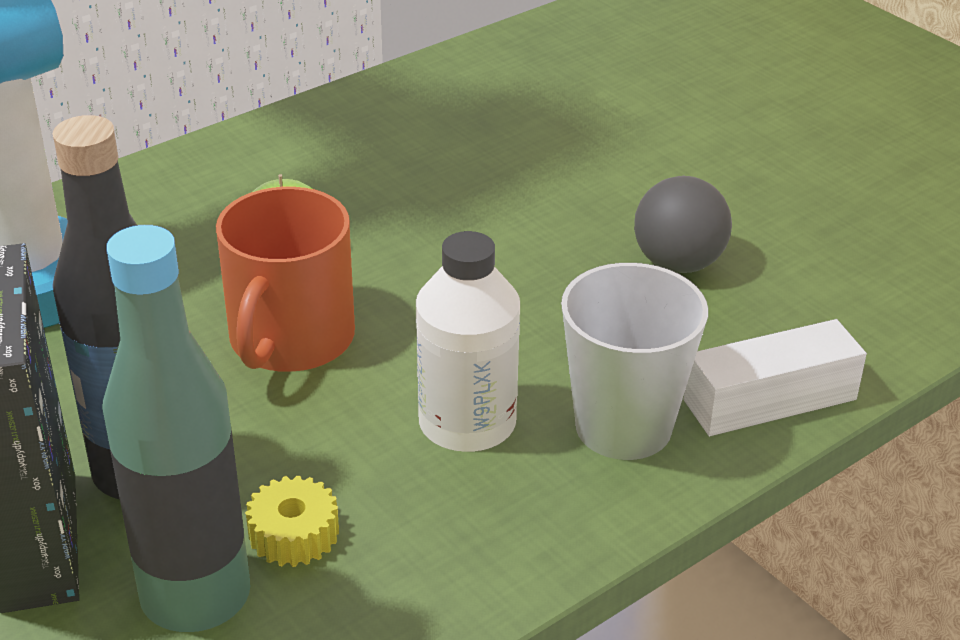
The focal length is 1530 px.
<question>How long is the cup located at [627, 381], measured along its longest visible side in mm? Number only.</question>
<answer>115</answer>
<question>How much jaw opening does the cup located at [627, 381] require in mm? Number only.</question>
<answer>74</answer>
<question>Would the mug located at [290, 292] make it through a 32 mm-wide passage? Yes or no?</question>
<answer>no</answer>
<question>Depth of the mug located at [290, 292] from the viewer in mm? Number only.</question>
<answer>940</answer>
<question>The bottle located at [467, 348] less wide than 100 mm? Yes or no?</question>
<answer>yes</answer>
